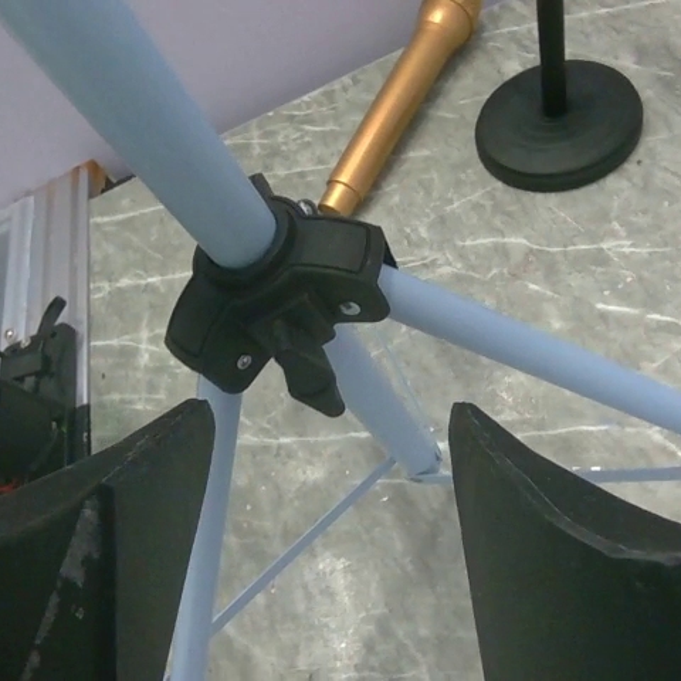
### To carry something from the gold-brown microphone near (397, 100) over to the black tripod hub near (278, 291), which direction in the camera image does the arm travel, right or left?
Left

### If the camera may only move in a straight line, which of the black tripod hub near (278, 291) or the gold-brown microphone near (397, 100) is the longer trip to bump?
The gold-brown microphone

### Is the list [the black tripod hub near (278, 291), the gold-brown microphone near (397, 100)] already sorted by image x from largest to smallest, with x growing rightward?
No

